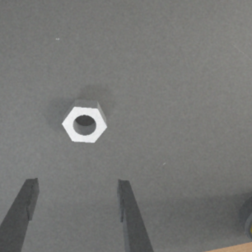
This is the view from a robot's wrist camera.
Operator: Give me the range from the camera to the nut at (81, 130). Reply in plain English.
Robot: The z-distance from the camera to the nut at (81, 130) is 260 millimetres.
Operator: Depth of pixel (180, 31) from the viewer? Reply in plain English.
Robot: Along the camera's viewing axis, pixel (180, 31) is 233 millimetres out.
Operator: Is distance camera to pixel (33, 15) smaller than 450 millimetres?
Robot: Yes
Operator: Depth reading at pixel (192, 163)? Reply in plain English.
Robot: The distance from the camera to pixel (192, 163) is 309 millimetres.
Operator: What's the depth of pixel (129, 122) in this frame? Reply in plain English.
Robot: Measured from the camera, pixel (129, 122) is 273 millimetres away.
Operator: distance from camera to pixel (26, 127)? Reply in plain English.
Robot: Measured from the camera, pixel (26, 127) is 263 millimetres away.
